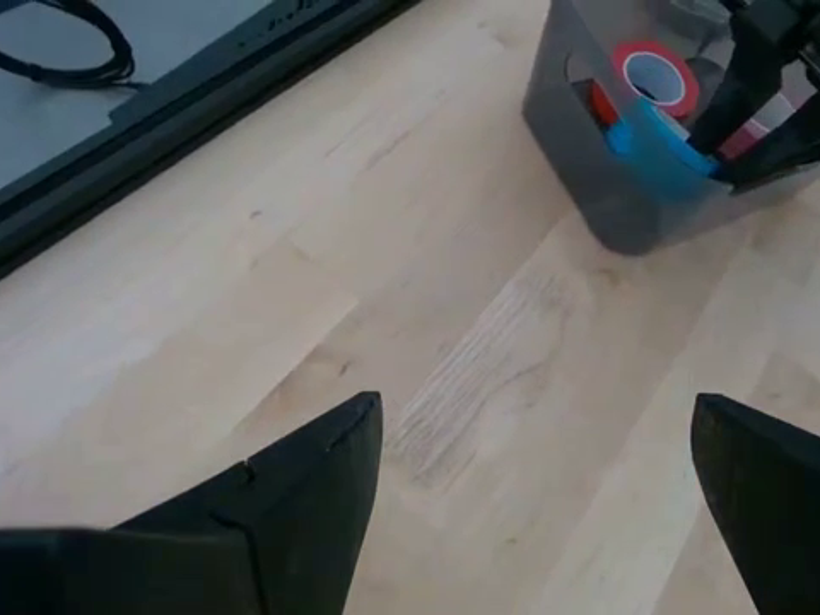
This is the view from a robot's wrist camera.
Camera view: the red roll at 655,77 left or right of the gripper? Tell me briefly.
Right, judging by the image.
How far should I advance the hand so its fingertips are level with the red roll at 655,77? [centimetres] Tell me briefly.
27.1cm or so.
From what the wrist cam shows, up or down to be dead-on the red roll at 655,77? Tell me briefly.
Up, toward the red roll at 655,77.
